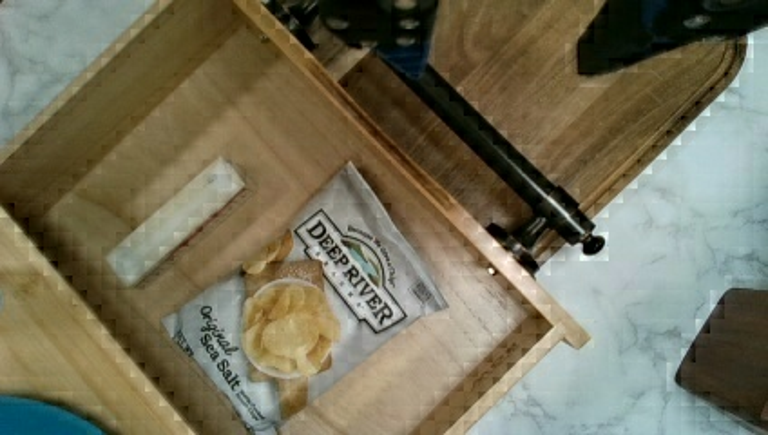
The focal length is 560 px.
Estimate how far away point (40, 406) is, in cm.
32.1
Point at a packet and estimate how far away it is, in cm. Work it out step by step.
Position in the image: (379, 292)
Edges: (217, 386), (399, 233)
Apparent size = √((399 − 217)² + (386 − 233)²) = 238 px
Actual size ≈ 16.8 cm
Distance from the camera = focal length × actual size ÷ apparent size = 560 × 16.8 ÷ 238 = 39.5 cm
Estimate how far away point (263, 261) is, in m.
0.407
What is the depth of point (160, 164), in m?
0.455
